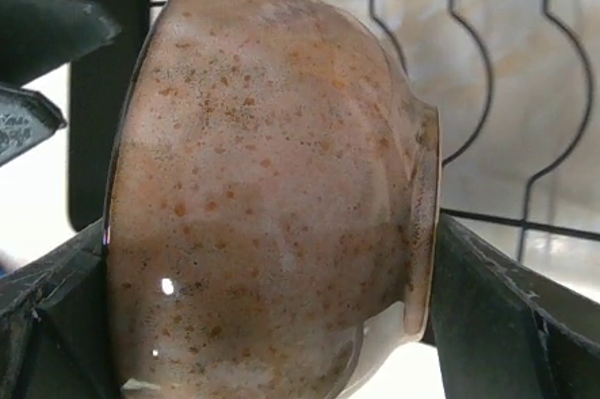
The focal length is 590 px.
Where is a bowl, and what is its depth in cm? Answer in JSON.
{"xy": [275, 168], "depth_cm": 11.3}
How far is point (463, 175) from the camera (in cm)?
25.7
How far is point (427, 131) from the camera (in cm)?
13.6
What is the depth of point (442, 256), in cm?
12.7
